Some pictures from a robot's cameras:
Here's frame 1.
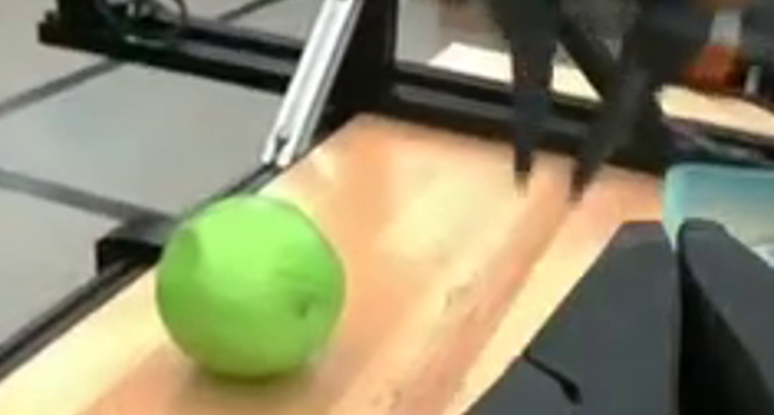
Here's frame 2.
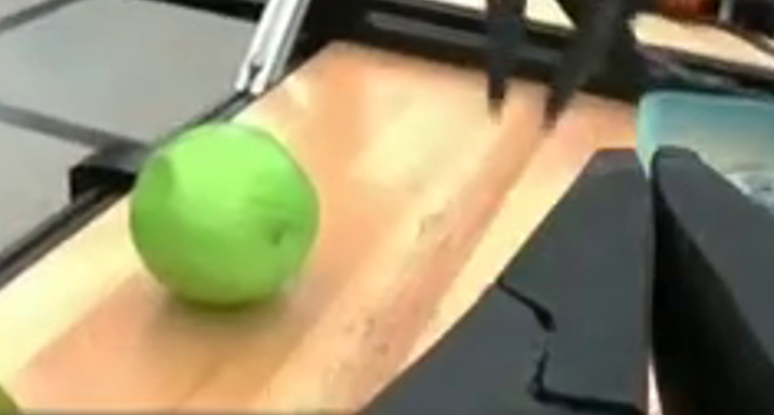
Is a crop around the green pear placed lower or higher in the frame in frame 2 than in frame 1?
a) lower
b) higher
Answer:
b
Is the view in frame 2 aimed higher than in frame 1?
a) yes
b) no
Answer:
b
